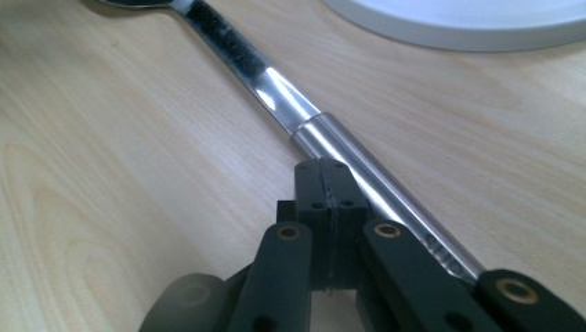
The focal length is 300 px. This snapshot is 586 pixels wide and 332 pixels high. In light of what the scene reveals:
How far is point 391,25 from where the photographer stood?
150mm

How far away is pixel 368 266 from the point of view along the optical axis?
68 millimetres

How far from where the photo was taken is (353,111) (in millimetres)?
138

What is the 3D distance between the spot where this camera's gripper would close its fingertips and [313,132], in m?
0.02

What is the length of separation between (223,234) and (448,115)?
10.8cm

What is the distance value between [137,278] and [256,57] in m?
0.12

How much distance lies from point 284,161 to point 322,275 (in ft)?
0.20

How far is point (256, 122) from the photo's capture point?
14.3 cm

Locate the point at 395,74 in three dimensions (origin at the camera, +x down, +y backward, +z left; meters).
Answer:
(-0.044, -0.144, -0.050)

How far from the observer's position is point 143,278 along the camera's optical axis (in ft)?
0.38

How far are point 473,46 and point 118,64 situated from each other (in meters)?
0.19

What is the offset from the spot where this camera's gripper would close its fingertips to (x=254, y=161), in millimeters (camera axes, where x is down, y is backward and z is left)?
(-9, -21, 25)

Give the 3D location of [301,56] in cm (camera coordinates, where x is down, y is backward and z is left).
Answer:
(-5.8, -15.9, -0.5)

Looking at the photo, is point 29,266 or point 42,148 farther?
point 42,148

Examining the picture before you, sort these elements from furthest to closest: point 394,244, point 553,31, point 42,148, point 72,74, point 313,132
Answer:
point 72,74 > point 42,148 > point 553,31 > point 313,132 > point 394,244

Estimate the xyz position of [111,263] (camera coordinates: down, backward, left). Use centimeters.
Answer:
(4.0, -12.1, 7.4)

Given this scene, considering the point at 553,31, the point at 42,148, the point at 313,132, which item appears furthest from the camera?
the point at 42,148

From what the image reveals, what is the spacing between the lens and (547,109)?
124 millimetres

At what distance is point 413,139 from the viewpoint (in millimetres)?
127

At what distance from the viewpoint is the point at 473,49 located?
0.462ft

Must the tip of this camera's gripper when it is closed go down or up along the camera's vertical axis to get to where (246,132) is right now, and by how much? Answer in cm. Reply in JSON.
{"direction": "up", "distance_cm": 2.2}

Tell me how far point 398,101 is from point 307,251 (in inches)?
3.84

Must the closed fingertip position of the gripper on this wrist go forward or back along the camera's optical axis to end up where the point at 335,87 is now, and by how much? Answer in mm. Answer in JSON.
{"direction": "forward", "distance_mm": 33}

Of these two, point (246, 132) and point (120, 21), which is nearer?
point (246, 132)

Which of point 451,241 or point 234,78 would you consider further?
point 234,78

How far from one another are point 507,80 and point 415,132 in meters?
0.05

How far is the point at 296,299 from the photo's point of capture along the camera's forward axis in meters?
0.05
